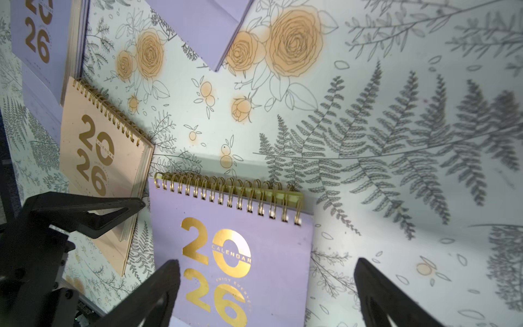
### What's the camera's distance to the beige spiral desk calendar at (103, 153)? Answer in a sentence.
The camera sees the beige spiral desk calendar at (103, 153) at a depth of 21.8 centimeters.

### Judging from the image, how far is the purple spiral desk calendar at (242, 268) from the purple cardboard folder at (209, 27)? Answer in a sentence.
The actual distance between the purple spiral desk calendar at (242, 268) and the purple cardboard folder at (209, 27) is close to 17.4 centimeters.

